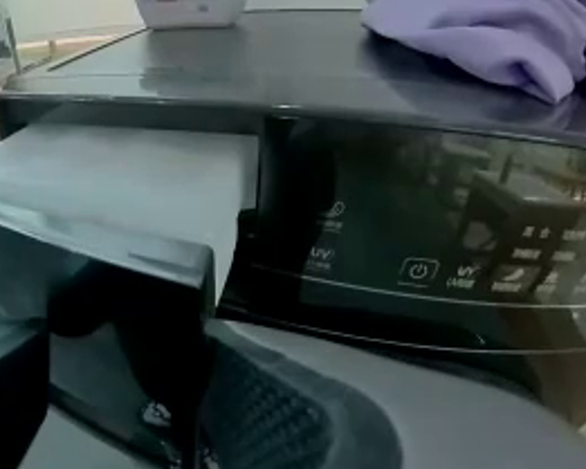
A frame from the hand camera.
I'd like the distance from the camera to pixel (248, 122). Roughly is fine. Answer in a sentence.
From the viewpoint of this photo, pixel (248, 122) is 16 cm away.
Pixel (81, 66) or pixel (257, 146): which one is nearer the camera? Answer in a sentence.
Looking at pixel (81, 66) and pixel (257, 146), the camera sits closer to pixel (257, 146).
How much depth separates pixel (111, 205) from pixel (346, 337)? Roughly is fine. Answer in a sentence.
Pixel (346, 337) is more remote from the camera than pixel (111, 205) by 11 cm.
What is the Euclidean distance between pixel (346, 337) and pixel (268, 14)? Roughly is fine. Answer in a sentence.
The estimated distance from pixel (268, 14) to pixel (346, 337) is 45 cm.
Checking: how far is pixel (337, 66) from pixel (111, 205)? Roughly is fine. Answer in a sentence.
distance from pixel (337, 66) to pixel (111, 205) is roughly 17 cm
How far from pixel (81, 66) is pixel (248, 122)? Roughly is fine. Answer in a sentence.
The Euclidean distance from pixel (248, 122) to pixel (81, 66) measures 17 cm.
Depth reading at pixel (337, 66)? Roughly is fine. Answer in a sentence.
In this image, the depth of pixel (337, 66) is roughly 21 cm.
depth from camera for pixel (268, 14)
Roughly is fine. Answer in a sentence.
Relative to the camera, pixel (268, 14) sits at a depth of 45 cm.
